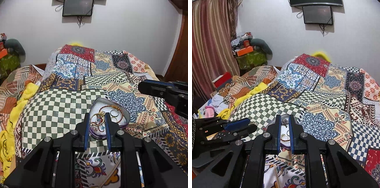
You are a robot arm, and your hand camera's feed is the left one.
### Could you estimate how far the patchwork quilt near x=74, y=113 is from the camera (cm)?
22.2 centimeters

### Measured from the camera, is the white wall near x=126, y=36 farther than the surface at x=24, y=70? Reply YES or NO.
YES

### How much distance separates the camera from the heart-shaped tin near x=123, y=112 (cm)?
20.9 centimeters

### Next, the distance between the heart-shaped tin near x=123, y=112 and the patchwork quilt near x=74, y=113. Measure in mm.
123 millimeters

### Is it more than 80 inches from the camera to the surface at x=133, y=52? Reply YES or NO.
NO

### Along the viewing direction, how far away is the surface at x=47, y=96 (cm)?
23.3 centimeters

